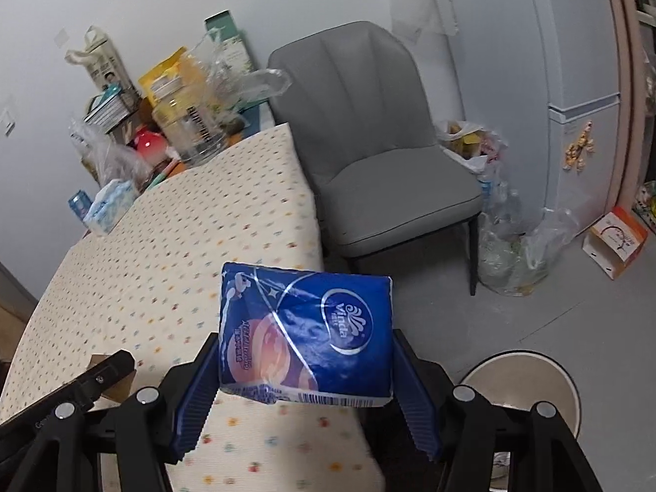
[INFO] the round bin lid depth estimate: 17.5 in.
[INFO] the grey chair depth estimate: 39.3 in.
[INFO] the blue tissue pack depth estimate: 4.4 in.
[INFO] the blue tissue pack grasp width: 2.7 in.
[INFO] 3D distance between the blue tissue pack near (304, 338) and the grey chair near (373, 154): 39.2 in.
